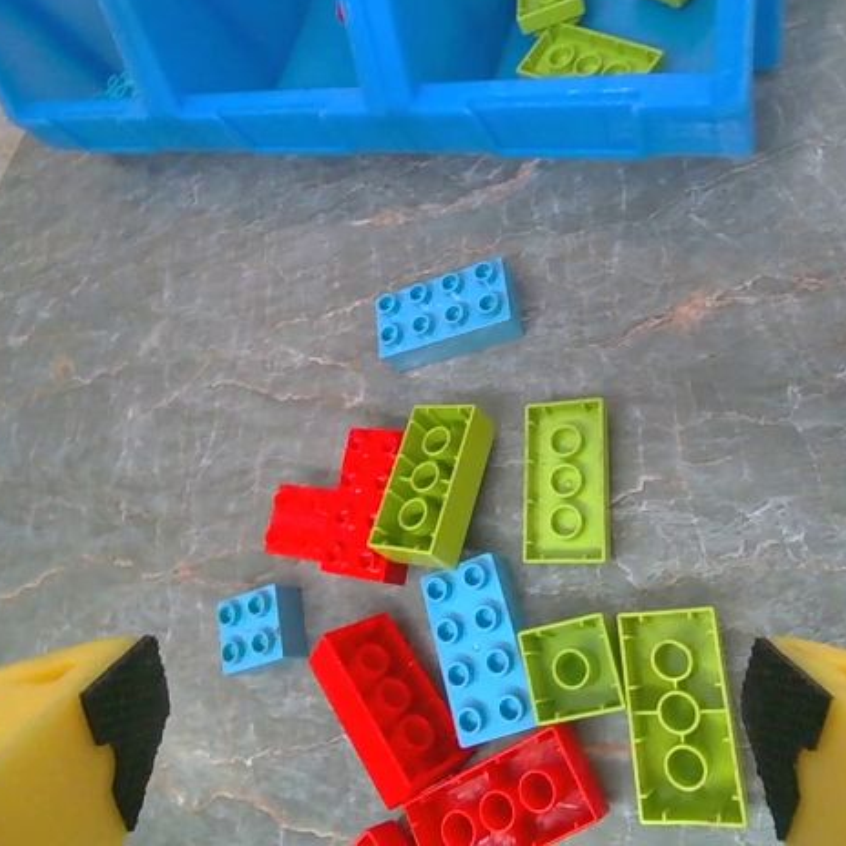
Operator: From the camera's view, does putting your hand on the left side of the long lime green plastic brick at (684, 746) and pushing move the long lime green plastic brick at (684, 746) toward the light blue lego at (473, 613)?
A: no
B: yes
Robot: A
Operator: Should I tell a person facing the camera to turn to their right from the light blue lego at (473, 613) to find the long lime green plastic brick at (684, 746)?
A: no
B: yes
Robot: A
